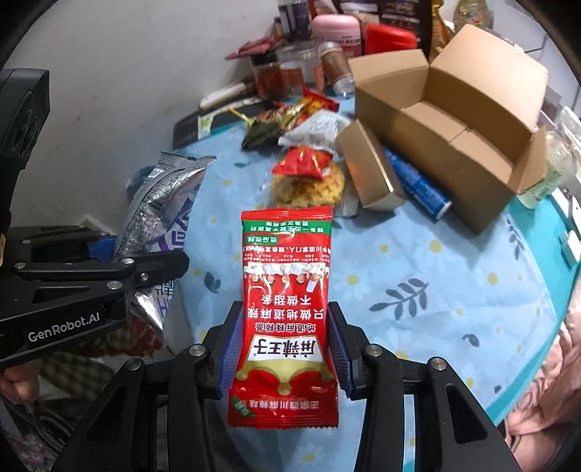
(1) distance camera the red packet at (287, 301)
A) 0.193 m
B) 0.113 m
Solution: B
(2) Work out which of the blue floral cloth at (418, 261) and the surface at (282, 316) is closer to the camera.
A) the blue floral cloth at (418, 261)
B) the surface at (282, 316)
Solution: B
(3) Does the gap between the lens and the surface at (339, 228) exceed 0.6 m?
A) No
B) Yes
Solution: A
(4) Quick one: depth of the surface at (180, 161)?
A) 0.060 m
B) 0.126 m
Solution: B
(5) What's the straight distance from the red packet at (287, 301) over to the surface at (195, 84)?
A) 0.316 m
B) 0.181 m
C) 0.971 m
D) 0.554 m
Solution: D
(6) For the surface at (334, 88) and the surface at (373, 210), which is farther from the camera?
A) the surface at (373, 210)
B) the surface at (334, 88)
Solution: B
